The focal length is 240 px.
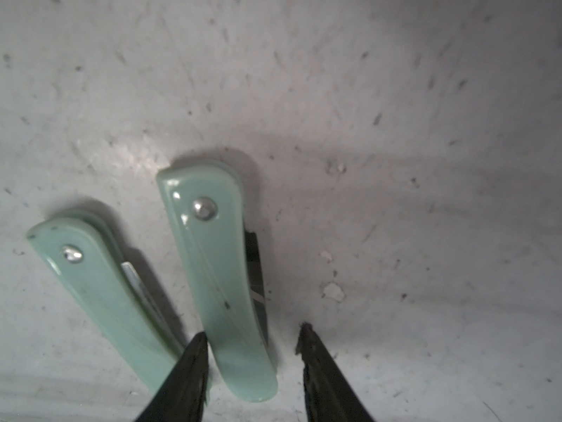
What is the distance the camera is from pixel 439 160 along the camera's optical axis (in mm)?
68

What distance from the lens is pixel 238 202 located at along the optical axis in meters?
0.064

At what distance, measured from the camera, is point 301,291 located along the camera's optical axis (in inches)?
3.37

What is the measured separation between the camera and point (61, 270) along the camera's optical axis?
6.8 centimetres

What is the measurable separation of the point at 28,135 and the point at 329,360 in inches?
4.32

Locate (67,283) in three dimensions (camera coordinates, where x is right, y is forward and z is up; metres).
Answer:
(-0.070, 0.070, -0.022)

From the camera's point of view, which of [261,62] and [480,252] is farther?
[480,252]

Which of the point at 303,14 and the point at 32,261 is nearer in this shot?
the point at 303,14

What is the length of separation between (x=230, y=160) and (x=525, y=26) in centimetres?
7.0

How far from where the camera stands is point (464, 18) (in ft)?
0.180

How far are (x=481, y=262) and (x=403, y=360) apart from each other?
0.158 feet

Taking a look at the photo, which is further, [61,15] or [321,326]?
[321,326]

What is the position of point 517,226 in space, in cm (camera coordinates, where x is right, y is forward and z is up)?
(6.8, 7.7, -0.4)

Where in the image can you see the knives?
(215,263)

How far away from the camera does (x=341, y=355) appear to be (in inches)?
3.96

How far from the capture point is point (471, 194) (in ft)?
0.238

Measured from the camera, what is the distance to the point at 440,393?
11.2cm

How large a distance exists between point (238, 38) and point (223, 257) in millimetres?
53
